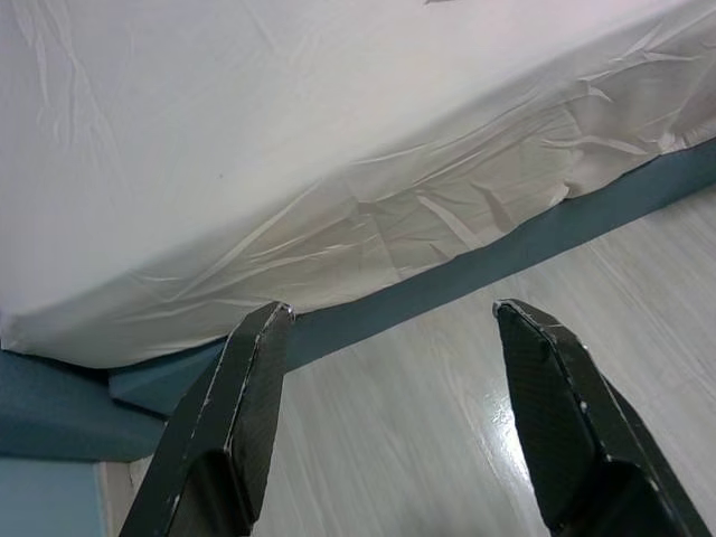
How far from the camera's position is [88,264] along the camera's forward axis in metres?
0.494

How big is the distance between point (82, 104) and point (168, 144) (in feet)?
0.639

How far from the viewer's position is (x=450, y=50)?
0.501m

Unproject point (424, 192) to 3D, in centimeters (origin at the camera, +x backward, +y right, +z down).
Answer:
(-51.7, 6.6, -8.3)

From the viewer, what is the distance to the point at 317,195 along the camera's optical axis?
1.554ft

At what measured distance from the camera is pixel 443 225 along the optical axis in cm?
57.2

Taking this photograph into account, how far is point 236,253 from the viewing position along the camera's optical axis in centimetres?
48.6

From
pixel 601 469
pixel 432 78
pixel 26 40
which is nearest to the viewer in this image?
pixel 601 469

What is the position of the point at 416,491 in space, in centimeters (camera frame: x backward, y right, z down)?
(-71.3, 7.9, 34.8)

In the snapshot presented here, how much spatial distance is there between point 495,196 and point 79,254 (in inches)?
18.90

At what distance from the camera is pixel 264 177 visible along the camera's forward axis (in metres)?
0.484

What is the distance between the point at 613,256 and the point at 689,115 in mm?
302

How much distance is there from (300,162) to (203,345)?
0.305 metres

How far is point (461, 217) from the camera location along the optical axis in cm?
57.1

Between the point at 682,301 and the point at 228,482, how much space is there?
0.909 metres

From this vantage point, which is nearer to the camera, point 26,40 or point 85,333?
point 85,333

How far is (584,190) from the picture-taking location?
0.639 metres

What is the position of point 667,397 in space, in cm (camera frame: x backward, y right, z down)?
(-71.9, 47.0, 20.4)

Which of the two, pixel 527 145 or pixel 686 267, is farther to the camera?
pixel 686 267

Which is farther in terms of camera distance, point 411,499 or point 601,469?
point 411,499

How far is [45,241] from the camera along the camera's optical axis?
0.519 metres

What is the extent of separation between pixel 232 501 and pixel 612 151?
2.099 ft

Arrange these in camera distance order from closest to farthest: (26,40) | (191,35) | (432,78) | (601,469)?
(601,469) → (432,78) → (191,35) → (26,40)
